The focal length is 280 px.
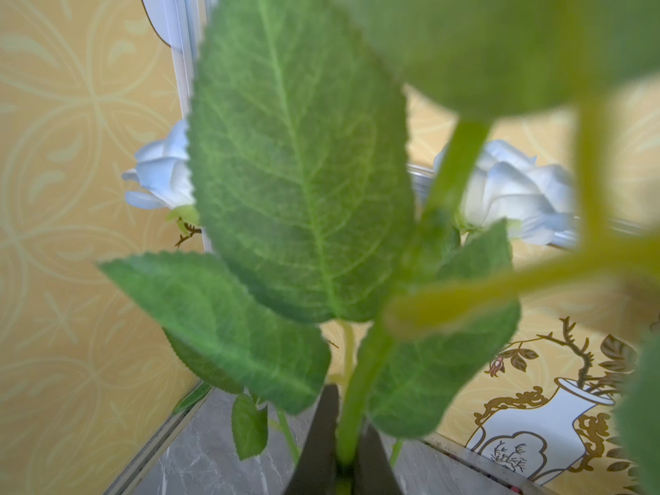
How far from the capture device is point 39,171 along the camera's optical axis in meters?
0.239

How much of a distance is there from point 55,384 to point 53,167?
0.217 metres

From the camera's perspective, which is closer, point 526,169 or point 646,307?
point 526,169

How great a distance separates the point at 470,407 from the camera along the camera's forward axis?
43.8 centimetres

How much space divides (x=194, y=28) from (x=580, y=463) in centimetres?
73.9

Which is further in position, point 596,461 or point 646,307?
point 596,461

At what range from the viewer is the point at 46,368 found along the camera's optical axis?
29.4cm

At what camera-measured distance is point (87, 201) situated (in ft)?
0.915

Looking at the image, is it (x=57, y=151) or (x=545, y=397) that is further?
(x=545, y=397)

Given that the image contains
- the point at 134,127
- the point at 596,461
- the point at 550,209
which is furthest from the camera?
the point at 596,461

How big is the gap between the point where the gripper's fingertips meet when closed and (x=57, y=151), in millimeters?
309

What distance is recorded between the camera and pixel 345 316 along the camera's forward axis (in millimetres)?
70

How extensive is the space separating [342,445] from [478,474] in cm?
52.8

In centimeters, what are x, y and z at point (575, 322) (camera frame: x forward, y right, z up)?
(31.3, 28.5, -8.2)

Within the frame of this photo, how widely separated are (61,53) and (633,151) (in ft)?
1.590

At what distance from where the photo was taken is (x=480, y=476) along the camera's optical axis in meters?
0.439

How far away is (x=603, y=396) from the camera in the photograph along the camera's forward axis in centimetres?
34.0

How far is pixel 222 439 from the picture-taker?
0.442 meters

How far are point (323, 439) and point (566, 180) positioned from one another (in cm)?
16.6

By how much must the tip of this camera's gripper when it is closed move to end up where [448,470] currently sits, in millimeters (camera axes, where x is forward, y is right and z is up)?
(344, 185, -283)

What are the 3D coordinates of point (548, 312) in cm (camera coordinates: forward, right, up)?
(32.1, 25.9, -7.2)

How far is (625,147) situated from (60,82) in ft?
1.577

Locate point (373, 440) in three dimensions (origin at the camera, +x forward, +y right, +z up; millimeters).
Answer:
(70, 11, -45)

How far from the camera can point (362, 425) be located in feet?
0.241

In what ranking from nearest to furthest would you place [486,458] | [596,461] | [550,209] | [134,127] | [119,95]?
1. [550,209]
2. [119,95]
3. [134,127]
4. [596,461]
5. [486,458]

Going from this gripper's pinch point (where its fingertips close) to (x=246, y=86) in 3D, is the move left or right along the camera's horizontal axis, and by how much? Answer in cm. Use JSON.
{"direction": "left", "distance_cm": 1.9}

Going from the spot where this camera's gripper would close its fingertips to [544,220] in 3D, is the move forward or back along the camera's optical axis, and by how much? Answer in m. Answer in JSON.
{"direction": "forward", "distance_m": 0.056}
